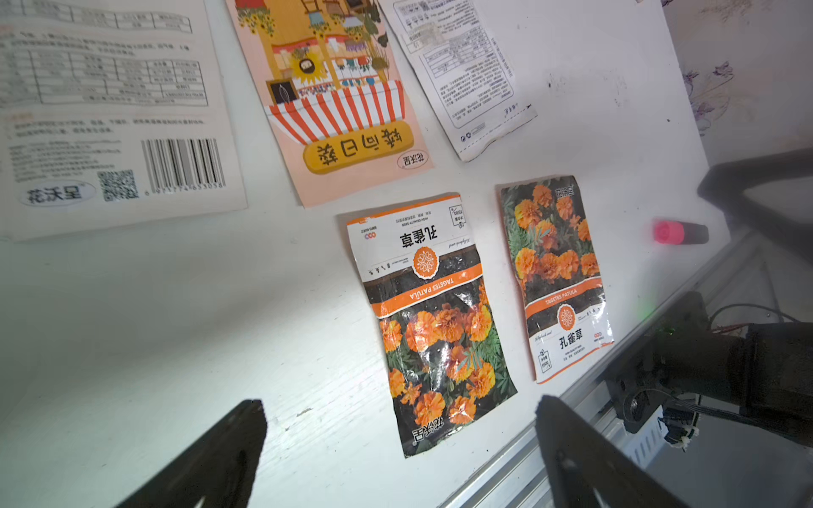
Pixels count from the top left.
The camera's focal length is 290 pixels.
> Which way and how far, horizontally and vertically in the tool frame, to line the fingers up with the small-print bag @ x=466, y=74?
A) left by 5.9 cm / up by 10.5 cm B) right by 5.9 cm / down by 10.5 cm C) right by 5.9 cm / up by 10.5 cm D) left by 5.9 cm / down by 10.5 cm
C
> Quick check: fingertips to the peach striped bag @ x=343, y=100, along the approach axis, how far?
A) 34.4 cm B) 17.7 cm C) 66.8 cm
B
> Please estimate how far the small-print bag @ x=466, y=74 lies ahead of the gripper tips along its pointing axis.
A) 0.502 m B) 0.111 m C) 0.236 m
C
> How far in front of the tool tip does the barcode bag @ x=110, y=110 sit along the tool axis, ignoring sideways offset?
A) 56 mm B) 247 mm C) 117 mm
C
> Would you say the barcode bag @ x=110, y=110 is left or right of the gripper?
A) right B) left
B
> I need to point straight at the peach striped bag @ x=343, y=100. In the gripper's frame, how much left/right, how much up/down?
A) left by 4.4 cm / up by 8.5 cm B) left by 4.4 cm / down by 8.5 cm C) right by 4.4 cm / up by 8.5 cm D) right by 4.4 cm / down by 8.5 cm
A
